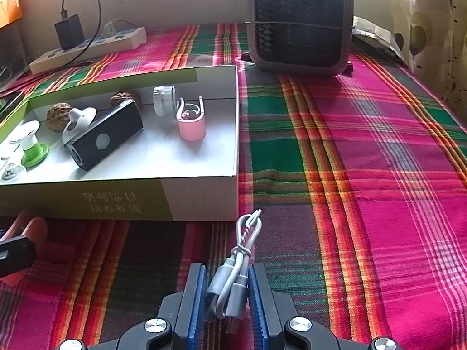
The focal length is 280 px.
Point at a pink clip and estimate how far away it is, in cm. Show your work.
Location: (191, 115)
Opposite edges: (177, 120), (204, 118)
Apparent span = √((204 − 177)² + (120 − 118)²) = 27 px
Physical span ≈ 2.1 cm
Distance from the camera = focal length × physical span / apparent span = 280 × 2.1 / 27 = 21.8 cm
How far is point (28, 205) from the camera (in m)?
0.159
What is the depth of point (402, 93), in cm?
26.8
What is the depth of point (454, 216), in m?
0.147
